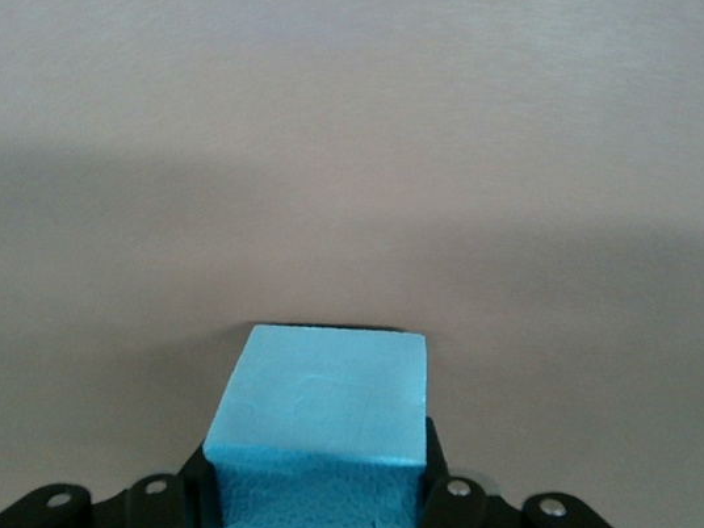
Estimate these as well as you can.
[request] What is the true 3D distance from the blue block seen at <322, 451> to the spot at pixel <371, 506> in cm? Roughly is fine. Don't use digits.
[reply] Two centimetres
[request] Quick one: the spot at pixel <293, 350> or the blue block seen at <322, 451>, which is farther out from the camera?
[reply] The spot at pixel <293, 350>
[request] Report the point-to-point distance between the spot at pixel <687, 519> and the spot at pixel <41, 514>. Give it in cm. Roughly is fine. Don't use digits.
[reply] Twenty-four centimetres
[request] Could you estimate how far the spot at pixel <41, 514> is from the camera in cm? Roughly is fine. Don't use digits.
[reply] Ten centimetres
